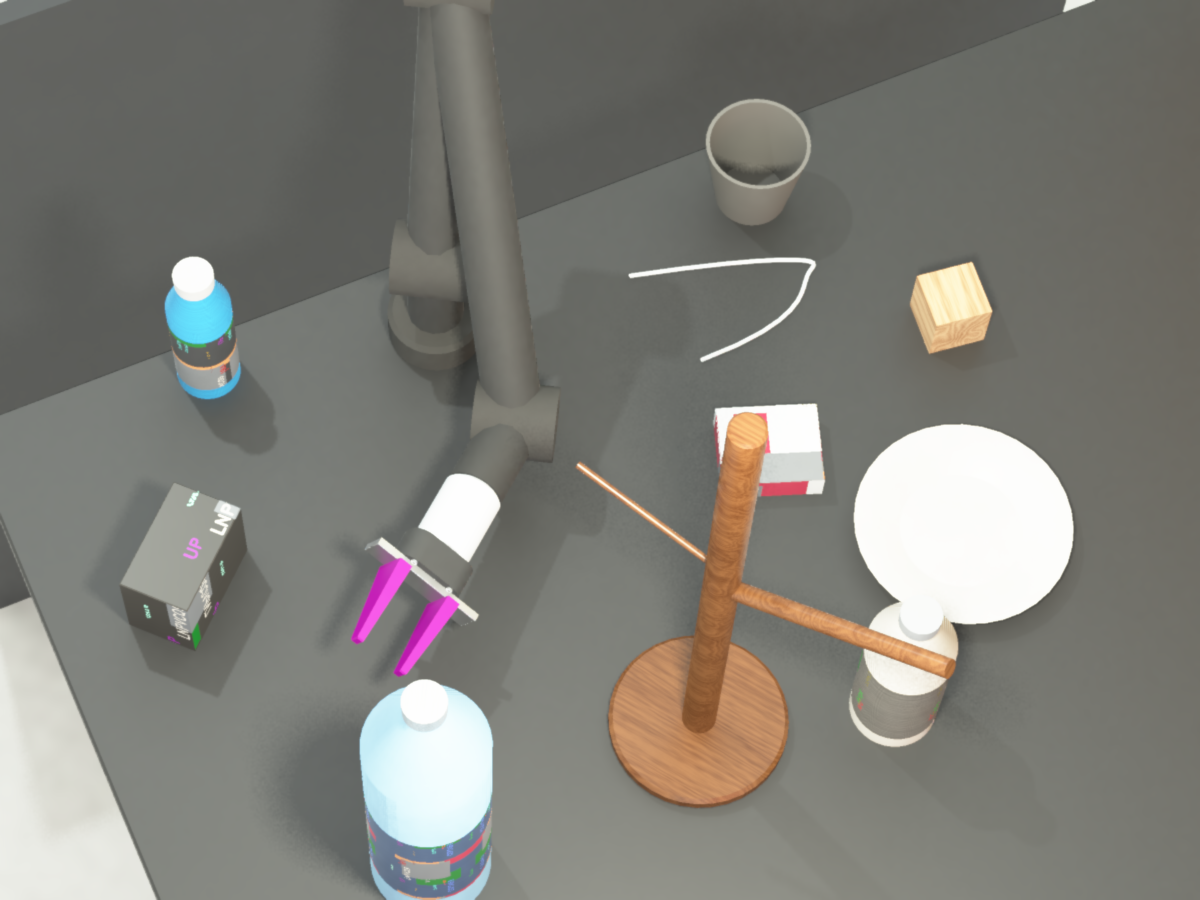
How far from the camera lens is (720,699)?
235.1 centimetres

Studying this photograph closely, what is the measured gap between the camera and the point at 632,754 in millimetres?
2329

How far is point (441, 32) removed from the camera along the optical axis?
2.256 m

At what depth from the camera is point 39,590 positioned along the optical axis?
93.95 inches

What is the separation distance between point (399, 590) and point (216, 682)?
0.155m

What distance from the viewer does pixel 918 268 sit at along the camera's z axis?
2.536 metres

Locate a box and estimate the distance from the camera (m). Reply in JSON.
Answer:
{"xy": [184, 566], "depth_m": 2.316}

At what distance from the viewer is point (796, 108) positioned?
317.1cm

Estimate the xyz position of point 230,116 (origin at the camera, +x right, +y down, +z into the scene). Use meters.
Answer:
(-0.320, -0.289, 2.731)

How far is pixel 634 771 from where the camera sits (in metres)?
2.324

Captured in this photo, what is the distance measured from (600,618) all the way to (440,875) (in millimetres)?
278

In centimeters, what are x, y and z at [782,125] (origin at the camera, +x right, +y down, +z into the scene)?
(14.6, -25.9, 252.1)

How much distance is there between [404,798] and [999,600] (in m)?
0.551

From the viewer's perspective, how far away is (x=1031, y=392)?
2.490 meters

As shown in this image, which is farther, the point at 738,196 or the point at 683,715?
the point at 738,196

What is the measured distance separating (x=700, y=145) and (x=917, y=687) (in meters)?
1.025

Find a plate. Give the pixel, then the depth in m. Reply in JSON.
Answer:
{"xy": [964, 522], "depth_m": 2.433}

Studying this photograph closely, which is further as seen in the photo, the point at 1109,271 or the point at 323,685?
the point at 1109,271
